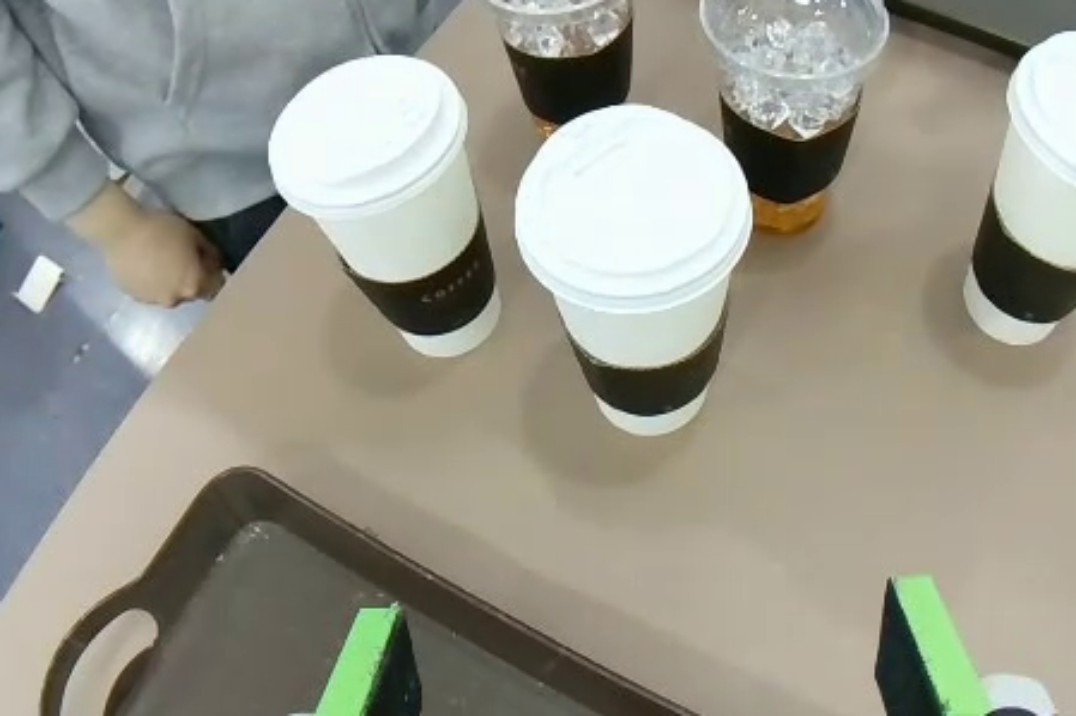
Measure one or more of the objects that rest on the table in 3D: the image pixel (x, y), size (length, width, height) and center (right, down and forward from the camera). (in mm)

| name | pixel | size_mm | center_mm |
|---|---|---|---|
| white paper coffee cup | [636, 219] | [84, 80, 169] | [47, -22, 388] |
| white paper coffee cup | [372, 149] | [83, 71, 168] | [-63, -62, 429] |

